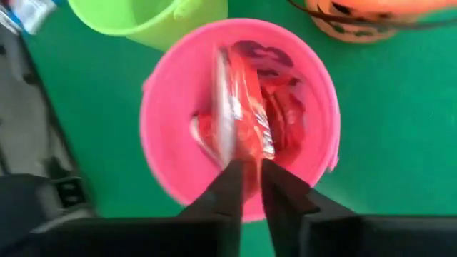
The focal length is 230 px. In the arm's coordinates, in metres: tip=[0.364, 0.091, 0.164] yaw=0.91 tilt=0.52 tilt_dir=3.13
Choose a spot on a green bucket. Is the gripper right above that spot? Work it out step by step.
Green bucket: pixel (153, 21)
Where the gripper would land: (285, 155)
Error right in the image ≈ -0.095 m
Error up in the image ≈ 0.110 m
Image right, in the arm's axes = (cos(yaw), sin(yaw)) = (cos(0.91), sin(0.91)) = (0.614, 0.790)
Image up, in the arm's axes = (-sin(yaw), cos(yaw)) = (-0.790, 0.614)
Move = error right * image right + error up * image up = -0.095 * (0.614, 0.790) + 0.110 * (-0.790, 0.614) = (-0.145, -0.008) m
Goal = tip + move = (0.364, 0.091) + (-0.145, -0.008) = (0.219, 0.083) m
Length of the move = sqrt((-0.145)^2 + (-0.008)^2) = 0.145 m
Lined up (within 0.02 m)? 0.145 >= 0.02, so no
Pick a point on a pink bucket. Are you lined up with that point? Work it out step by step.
Pink bucket: pixel (176, 88)
Where the gripper would land: (285, 155)
Error right in the image ≈ -0.089 m
Error up in the image ≈ 0.060 m
Image right, in the arm's axes = (cos(yaw), sin(yaw)) = (cos(0.91), sin(0.91)) = (0.614, 0.790)
Image up, in the arm's axes = (-sin(yaw), cos(yaw)) = (-0.790, 0.614)
Move = error right * image right + error up * image up = -0.089 * (0.614, 0.790) + 0.060 * (-0.790, 0.614) = (-0.102, -0.033) m
Goal = tip + move = (0.364, 0.091) + (-0.102, -0.033) = (0.262, 0.058) m
Length of the move = sqrt((-0.102)^2 + (-0.033)^2) = 0.107 m
Lined up (within 0.02 m)? 0.107 >= 0.02, so no
